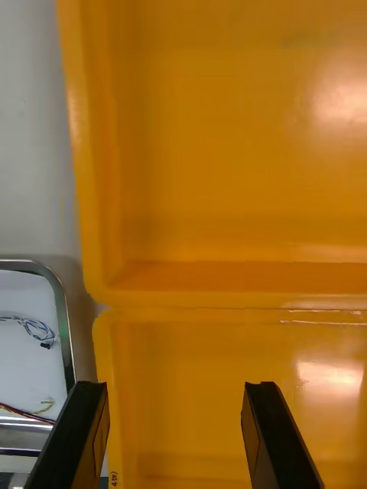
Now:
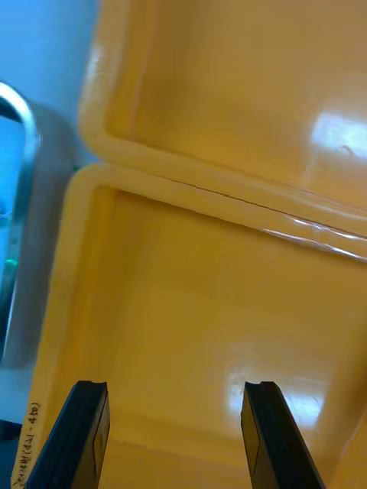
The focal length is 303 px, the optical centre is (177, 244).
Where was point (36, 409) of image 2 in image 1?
[115, 476]
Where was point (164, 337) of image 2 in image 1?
[197, 393]
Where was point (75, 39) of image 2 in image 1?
[67, 205]
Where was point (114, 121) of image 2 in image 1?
[110, 274]
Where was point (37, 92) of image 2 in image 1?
[51, 248]
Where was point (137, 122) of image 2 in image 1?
[128, 249]
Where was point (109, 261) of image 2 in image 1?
[138, 349]
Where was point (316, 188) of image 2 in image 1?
[282, 257]
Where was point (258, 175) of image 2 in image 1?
[232, 260]
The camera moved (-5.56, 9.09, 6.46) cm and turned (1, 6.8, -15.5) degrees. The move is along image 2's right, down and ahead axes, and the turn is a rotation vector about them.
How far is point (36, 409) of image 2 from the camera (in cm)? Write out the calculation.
Match in image 1: (115, 476)
Lens distortion: too large to triangulate
Estimated depth ≈ 23.7 cm
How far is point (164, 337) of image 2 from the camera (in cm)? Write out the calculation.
Match in image 1: (197, 393)
Lens distortion: small
Without the rotation = (197, 393) rotated by (-1, -6.8, 15.5) degrees = (120, 396)
Shift in y = 396 - 337 = 59 px
Pixels from centre = 396 - 244 = 152 px
Depth = (focal length · move down - pixels from centre · move ahead) / shift = (303 · 9.09 - 152 · 6.46) / 59 = (2754.27 - 981.92) / 59 = 1772.35 / 59 = 30.0 cm
